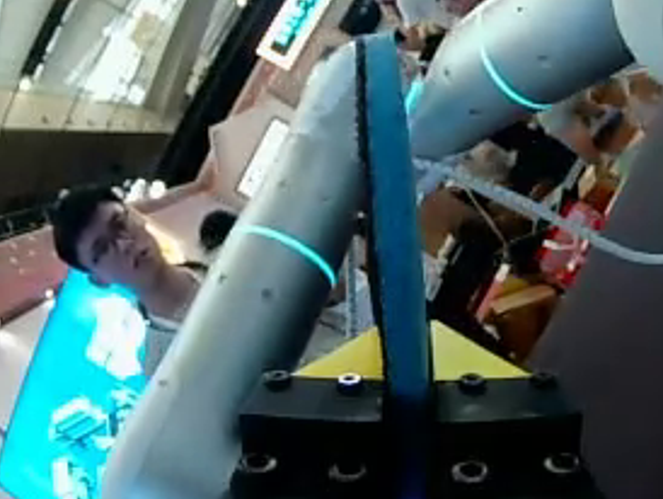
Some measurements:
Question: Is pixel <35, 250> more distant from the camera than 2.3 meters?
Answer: Yes.

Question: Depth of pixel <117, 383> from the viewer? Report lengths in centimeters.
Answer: ~147.9 centimeters.

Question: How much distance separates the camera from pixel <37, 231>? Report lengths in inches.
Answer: ~177.5 inches.

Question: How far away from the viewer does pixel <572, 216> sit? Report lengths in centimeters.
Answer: ~187.0 centimeters.

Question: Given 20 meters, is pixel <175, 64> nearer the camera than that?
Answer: Yes.

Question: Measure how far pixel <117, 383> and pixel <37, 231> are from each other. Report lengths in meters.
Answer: ~3.816 meters.

